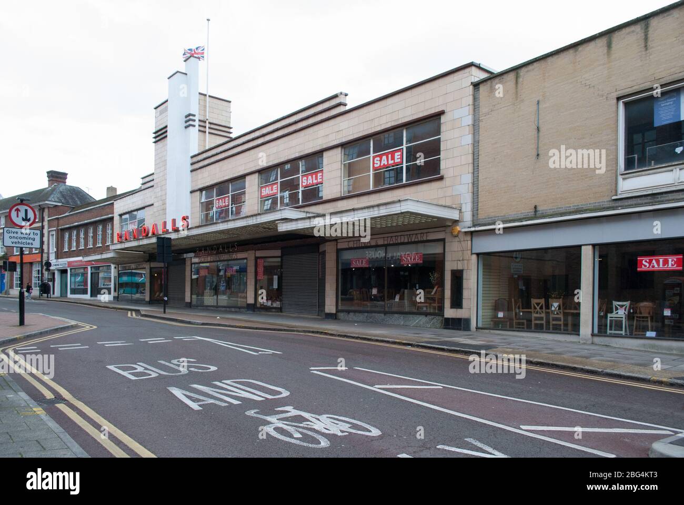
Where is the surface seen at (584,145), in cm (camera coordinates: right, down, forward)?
(691, -304, 1404)

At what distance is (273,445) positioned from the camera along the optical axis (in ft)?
17.0

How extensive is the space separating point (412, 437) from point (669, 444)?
8.66ft

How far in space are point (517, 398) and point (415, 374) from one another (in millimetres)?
2165

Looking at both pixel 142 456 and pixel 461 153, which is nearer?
pixel 142 456

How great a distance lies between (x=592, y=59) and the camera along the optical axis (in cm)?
1396

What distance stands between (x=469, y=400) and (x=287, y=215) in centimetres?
1447

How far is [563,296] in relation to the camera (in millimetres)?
14648

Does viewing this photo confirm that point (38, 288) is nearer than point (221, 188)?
No

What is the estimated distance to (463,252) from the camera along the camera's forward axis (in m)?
17.0

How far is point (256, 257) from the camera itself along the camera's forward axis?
26.9 m

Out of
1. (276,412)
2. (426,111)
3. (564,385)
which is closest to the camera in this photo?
(276,412)

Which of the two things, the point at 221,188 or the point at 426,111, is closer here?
the point at 426,111

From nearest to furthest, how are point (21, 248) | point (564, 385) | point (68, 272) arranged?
point (564, 385) < point (21, 248) < point (68, 272)

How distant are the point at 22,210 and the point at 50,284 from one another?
38.6m

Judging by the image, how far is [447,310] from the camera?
17312mm

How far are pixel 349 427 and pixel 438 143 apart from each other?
46.3 ft

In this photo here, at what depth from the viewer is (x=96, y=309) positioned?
29.7 m

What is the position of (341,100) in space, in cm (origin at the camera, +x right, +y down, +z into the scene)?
(-1, -678, 2202)

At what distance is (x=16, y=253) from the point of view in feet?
185

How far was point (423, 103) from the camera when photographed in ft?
60.5

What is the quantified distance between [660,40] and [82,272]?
45623 millimetres

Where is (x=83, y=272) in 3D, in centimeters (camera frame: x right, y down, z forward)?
(-2343, 184, 4462)
